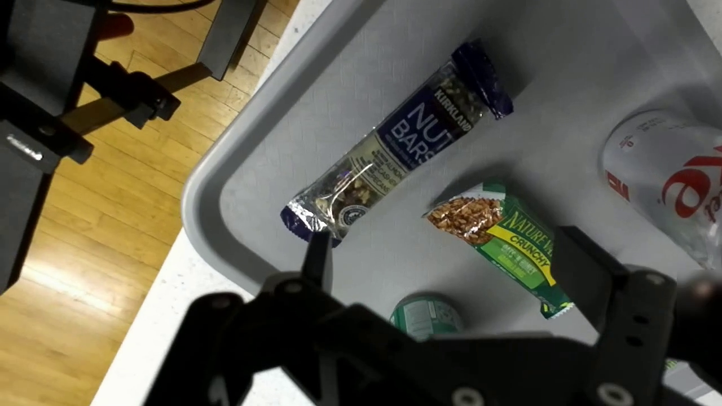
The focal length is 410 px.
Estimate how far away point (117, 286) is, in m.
1.473
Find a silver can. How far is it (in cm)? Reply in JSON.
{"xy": [663, 148], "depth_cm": 21.1}
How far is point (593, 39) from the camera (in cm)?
22.8
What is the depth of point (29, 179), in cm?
29.4
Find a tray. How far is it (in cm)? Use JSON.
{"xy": [598, 60], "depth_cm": 23.3}
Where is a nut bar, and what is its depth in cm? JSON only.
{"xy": [437, 114], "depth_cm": 23.0}
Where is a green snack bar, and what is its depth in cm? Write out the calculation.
Location: (485, 216)
Endpoints: (495, 265), (535, 216)
Size in the image = √((535 - 495)² + (265 - 216)²) = 63 px
True size ≈ 4.1 cm
Distance from the camera = focal length · true size / size in the image = 410 · 4.1 / 63 = 26.7 cm
